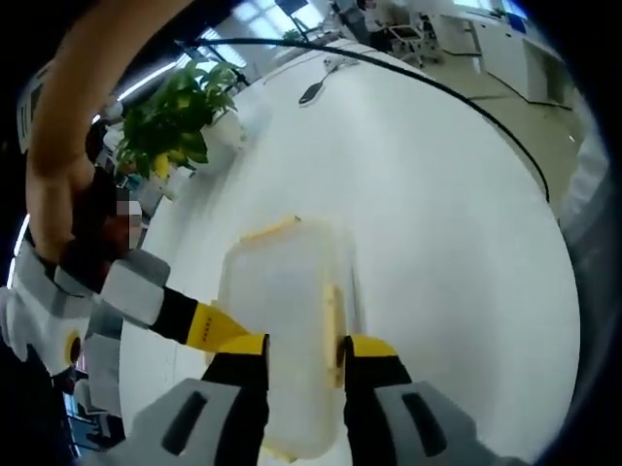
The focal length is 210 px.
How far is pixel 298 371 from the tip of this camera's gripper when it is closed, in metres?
0.09

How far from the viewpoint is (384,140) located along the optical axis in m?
0.25

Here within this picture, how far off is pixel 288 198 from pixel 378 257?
6.32 inches

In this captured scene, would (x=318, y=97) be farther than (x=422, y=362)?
Yes

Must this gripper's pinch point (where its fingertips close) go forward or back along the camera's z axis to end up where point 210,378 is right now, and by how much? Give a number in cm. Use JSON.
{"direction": "back", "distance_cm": 6.5}

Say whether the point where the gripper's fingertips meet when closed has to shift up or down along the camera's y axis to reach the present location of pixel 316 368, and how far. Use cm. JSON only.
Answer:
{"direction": "down", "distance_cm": 6.8}

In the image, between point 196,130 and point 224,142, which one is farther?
point 224,142

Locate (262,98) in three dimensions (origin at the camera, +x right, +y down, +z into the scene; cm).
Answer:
(-19.0, -60.6, 70.5)

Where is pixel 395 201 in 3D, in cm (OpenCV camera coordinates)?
(9.2, -4.2, 20.0)

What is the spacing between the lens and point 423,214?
178 millimetres

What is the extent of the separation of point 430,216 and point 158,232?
80.0 cm

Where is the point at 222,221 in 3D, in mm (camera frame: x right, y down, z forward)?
(-161, -36, 362)

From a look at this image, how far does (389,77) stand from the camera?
32.7 cm

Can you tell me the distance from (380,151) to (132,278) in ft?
0.93

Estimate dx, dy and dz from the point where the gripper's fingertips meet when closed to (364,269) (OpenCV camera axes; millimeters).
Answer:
(56, -24, 63)

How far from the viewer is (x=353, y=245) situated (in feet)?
0.67

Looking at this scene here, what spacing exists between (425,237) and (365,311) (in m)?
0.09

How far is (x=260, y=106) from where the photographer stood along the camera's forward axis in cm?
64.1

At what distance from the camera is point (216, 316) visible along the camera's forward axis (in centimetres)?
9.8

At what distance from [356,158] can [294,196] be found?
0.10m

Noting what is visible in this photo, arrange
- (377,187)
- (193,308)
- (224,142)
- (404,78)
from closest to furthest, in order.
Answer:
(193,308), (377,187), (404,78), (224,142)

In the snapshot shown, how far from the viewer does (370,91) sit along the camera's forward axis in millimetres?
327

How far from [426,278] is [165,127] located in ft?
1.69

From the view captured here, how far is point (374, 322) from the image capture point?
16.0 cm

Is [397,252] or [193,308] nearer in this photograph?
[193,308]

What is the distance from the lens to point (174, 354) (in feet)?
0.91

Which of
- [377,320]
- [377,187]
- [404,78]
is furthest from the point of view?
[404,78]
